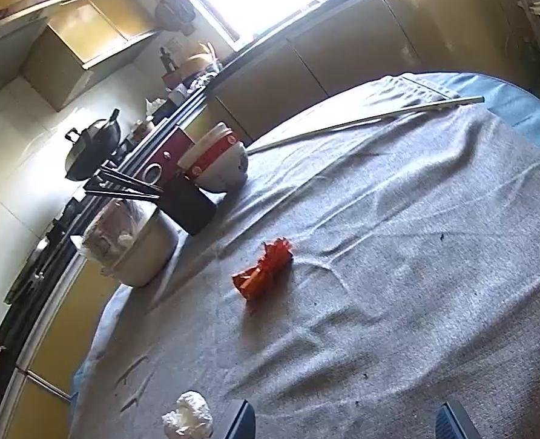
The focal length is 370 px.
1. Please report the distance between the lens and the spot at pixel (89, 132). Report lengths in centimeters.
Approximately 130.9 centimeters
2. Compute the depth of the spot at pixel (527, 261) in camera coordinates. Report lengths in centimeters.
Approximately 19.7 centimeters
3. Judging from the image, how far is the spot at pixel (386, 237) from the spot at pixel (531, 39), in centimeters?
Approximately 145.5 centimeters
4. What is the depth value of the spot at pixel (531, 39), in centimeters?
Approximately 112.5 centimeters
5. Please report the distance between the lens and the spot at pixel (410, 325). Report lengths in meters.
Approximately 0.234 meters
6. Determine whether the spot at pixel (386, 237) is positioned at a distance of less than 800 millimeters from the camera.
Yep
